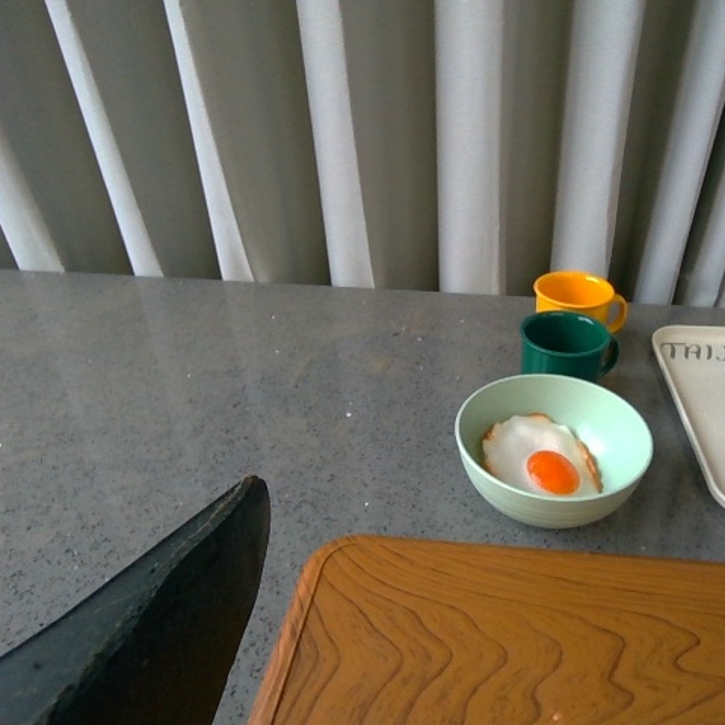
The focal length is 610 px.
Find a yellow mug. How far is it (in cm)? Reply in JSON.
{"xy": [568, 290], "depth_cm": 61.4}
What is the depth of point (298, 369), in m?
0.573
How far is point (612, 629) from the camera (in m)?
0.330
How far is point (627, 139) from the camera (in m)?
0.600
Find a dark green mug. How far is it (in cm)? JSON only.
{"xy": [565, 340], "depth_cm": 53.0}
